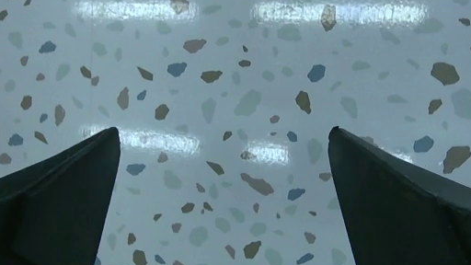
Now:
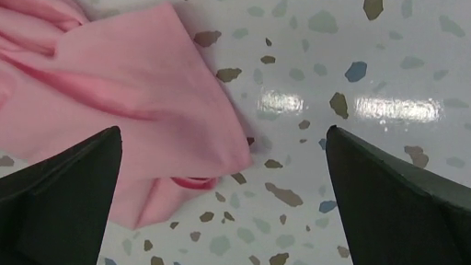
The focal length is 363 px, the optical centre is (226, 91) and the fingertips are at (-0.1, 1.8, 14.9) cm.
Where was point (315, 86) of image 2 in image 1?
[284, 85]
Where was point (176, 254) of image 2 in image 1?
[157, 246]
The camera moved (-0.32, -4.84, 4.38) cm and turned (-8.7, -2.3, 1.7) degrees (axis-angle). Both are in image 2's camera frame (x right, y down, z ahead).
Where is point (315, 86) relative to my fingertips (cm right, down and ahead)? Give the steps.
Match in image 1: (284, 85)
Lens distortion: small
Corrected for the turn = (284, 85) rotated by (8.7, 2.3, -1.7) degrees = (299, 27)
Parallax in y = 27 - 86 = -59 px
Pixels from centre = 27 - 91 = -64 px
Depth = (focal length · move down - pixels from centre · move ahead) / parallax = (363 · (-4.84) - (-64) · 4.38) / (-59) = (-1756.92 - (-280.32)) / (-59) = -1476.6 / (-59) = 25.0 cm
Right of the camera = (x - centre x) · depth / focal length = (315 - 226) · 25.0 / 363 = 6.1 cm
Down from the camera = (y - centre y) · depth / focal length = (86 - 91) · 25.0 / 363 = -0.3 cm
Offset = (right, down, depth) - fingertips = (6.1, -0.3, 25.0) - (-0.1, 1.8, 14.9) = (6.2, -2.1, 10.1) cm
Is that point where the fingertips would close? no
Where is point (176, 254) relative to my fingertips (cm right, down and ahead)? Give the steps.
Match in image 1: (157, 246)
Lens distortion: small
Corrected for the turn = (157, 246) rotated by (8.7, 2.3, -1.7) degrees = (179, 185)
Parallax in y = 185 - 254 = -69 px
Pixels from centre = 185 - 91 = 94 px
Depth = (focal length · move down - pixels from centre · move ahead) / parallax = (363 · (-4.84) - 94 · 4.38) / (-69) = (-1756.92 - 411.72) / (-69) = -2168.64 / (-69) = 31.4 cm
Right of the camera = (x - centre x) · depth / focal length = (176 - 226) · 31.4 / 363 = -4.3 cm
Down from the camera = (y - centre y) · depth / focal length = (254 - 91) · 31.4 / 363 = 14.1 cm
Offset = (right, down, depth) - fingertips = (-4.3, 14.1, 31.4) - (-0.1, 1.8, 14.9) = (-4.2, 12.3, 16.5) cm
Is that point where the fingertips would close? no
